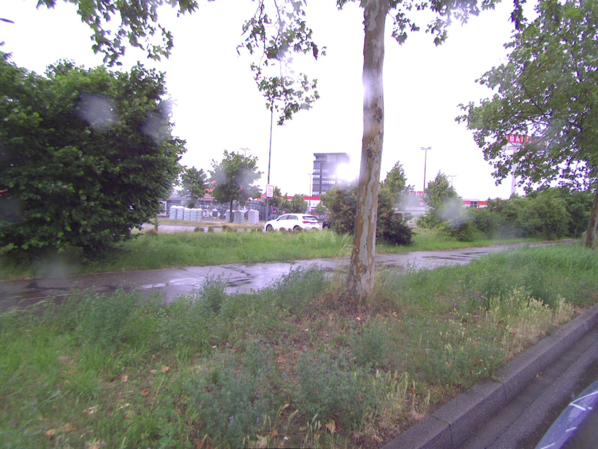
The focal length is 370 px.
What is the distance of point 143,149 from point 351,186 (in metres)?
11.8

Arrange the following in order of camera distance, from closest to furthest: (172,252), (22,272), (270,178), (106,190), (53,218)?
(22,272)
(53,218)
(106,190)
(172,252)
(270,178)

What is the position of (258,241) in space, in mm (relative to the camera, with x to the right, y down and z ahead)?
(-1722, 691, 15381)

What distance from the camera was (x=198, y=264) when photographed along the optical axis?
1012 centimetres

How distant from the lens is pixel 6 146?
24.6 feet

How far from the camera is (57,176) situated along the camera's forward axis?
26.3 feet

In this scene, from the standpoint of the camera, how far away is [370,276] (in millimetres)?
8433

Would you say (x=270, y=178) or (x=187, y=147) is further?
(x=270, y=178)

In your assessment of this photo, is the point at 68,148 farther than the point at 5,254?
No

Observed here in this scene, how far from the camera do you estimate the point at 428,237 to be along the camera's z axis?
21.1 metres

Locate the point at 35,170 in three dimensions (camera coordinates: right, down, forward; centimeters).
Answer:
(-560, -110, 765)

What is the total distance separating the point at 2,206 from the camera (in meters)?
8.14

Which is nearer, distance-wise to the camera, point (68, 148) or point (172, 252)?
point (68, 148)

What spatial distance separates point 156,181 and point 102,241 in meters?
2.59

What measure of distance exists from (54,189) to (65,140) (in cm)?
165

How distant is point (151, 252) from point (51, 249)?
2.37 metres

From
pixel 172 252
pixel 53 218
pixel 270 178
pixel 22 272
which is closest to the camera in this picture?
pixel 22 272

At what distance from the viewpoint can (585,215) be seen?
130 feet

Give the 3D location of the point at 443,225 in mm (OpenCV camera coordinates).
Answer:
(8434, 50, 22166)

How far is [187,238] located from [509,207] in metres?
24.8

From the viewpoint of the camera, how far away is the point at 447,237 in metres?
22.6

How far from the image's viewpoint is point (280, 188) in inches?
2147

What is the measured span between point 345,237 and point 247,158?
22.6m
